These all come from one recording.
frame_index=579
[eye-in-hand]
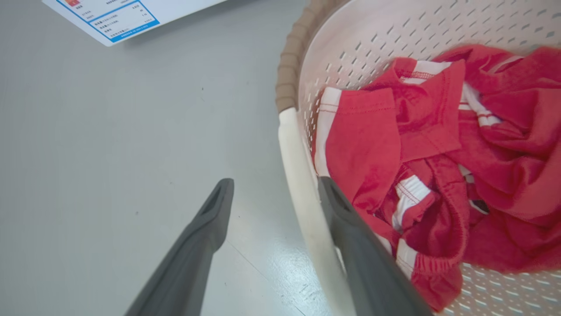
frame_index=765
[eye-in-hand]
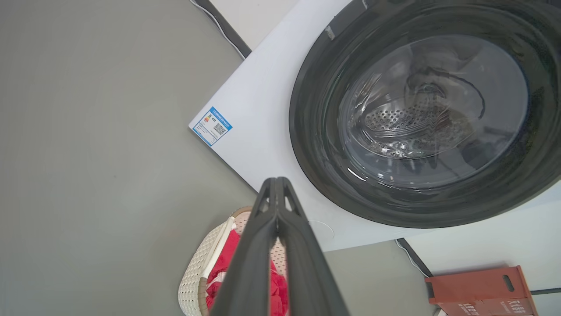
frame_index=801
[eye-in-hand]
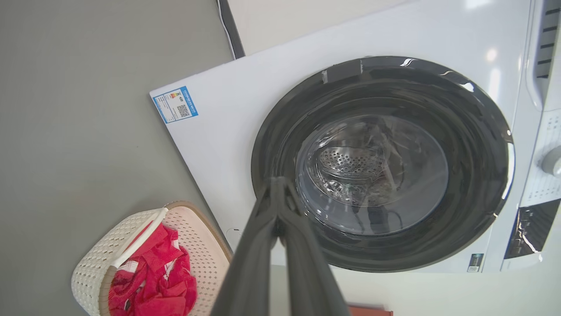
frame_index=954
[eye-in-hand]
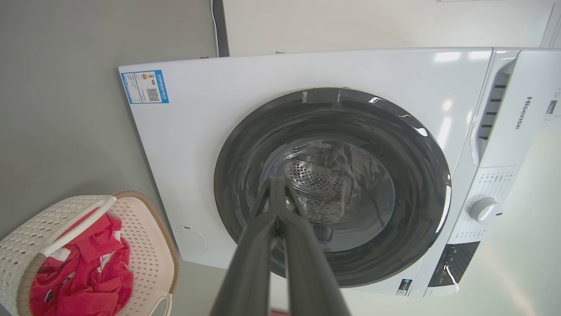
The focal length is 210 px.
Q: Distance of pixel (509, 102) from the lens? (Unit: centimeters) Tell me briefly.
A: Somewhere near 35.6 cm.
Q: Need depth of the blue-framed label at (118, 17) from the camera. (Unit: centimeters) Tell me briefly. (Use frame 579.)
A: I'd say 21.2 cm.
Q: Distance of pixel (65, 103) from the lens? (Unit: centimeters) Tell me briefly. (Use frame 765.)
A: That's 36.9 cm.
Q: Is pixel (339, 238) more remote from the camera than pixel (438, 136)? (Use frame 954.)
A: Yes
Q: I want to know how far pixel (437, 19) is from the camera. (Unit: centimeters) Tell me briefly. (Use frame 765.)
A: Maybe 29.7 cm.
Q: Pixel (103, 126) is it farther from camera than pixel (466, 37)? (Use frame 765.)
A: Yes
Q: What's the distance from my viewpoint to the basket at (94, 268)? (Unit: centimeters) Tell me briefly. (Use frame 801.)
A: It's 30.6 cm away.
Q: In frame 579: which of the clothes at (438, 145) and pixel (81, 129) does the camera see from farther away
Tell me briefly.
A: Probably pixel (81, 129).
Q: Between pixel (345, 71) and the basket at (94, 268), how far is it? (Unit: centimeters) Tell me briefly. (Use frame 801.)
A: About 50.0 cm apart.
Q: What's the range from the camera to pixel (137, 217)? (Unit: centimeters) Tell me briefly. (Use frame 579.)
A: It's 23.2 cm away.
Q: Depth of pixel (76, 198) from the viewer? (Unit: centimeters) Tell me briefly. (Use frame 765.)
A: I'd estimate 35.1 cm.
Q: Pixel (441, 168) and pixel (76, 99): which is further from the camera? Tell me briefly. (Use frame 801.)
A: I'd go with pixel (441, 168).
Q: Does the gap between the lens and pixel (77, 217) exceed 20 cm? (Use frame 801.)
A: Yes
